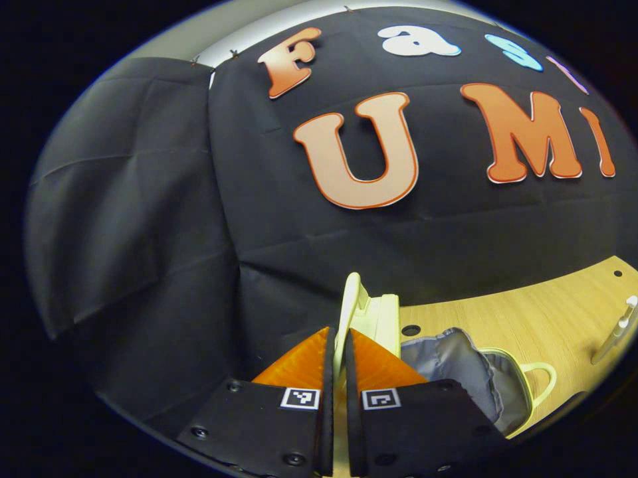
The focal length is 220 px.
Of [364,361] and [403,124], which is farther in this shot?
[403,124]

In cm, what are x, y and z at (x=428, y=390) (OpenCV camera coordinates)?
(4.2, 6.9, 5.5)

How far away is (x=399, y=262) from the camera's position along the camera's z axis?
0.59 metres

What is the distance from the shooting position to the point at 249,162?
0.65 meters

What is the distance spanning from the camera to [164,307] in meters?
0.44

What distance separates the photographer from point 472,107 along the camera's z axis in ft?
1.09

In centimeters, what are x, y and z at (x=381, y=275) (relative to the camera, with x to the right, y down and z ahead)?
(19.2, 12.8, 63.0)

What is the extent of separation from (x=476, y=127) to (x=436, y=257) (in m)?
0.43

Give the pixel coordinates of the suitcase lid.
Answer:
[385,324]

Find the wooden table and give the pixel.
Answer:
(512, 318)

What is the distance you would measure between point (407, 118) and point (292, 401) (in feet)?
1.99

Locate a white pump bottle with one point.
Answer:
(620, 325)

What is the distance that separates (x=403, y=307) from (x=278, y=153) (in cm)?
71.5

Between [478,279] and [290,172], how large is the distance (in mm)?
695

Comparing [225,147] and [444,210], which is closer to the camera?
[444,210]

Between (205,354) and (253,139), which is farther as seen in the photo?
(253,139)

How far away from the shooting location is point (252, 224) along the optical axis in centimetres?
70.0

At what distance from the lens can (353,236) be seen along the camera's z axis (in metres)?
0.62

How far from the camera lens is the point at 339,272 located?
0.68 meters

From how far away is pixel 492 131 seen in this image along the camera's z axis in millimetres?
335
